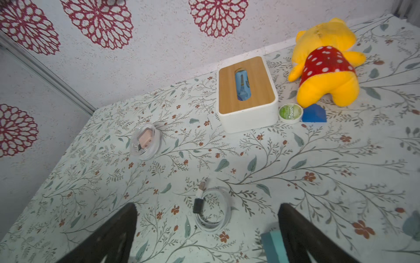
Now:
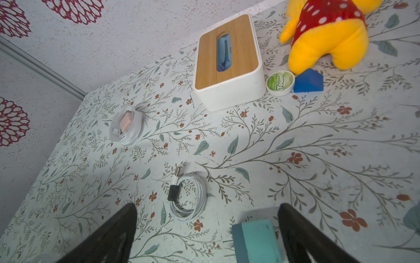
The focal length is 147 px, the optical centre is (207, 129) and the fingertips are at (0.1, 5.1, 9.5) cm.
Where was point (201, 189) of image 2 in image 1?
[227, 203]
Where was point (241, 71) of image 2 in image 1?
[260, 101]
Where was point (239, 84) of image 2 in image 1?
[259, 112]
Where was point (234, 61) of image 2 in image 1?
[253, 93]
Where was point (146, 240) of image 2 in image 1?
[170, 253]
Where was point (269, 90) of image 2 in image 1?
[281, 118]
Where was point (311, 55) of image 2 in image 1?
[316, 94]
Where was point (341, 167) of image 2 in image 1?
[348, 184]
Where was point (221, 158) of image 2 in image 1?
[241, 175]
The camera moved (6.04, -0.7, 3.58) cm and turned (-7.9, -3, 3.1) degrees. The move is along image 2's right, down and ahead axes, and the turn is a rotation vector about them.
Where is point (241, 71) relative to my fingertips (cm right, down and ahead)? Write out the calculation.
Match in image 1: (260, 101)
Lens distortion: small
Corrected for the turn = (260, 101) rotated by (7.9, 3, -3.1) degrees = (269, 75)
Parallax in x = 269 - 241 = 28 px
Pixels from centre = 269 - 207 = 62 px
Depth = (focal length * move right - pixels from centre * move ahead) / parallax = (147 * 6.04 - 62 * 3.58) / 28 = (887.88 - 221.96) / 28 = 665.92 / 28 = 23.8 cm
Right of the camera ~ 5.4 cm
Down from the camera ~ -8.7 cm
Offset = (right, down, depth) - fingertips = (5.4, -8.7, 23.8) - (0.1, 5.1, 9.5) = (5.3, -13.8, 14.3) cm
Between the fingers? no
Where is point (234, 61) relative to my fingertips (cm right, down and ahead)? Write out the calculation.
Match in image 1: (253, 93)
Lens distortion: small
Corrected for the turn = (253, 93) rotated by (7.9, 3, -3.1) degrees = (261, 67)
Parallax in x = 261 - 234 = 27 px
Pixels from centre = 261 - 207 = 54 px
Depth = (focal length * move right - pixels from centre * move ahead) / parallax = (147 * 6.04 - 54 * 3.58) / 27 = (887.88 - 193.32) / 27 = 694.56 / 27 = 25.7 cm
Right of the camera ~ 4.6 cm
Down from the camera ~ -11.1 cm
Offset = (right, down, depth) - fingertips = (4.6, -11.1, 25.7) - (0.1, 5.1, 9.5) = (4.5, -16.2, 16.2) cm
Between the fingers? no
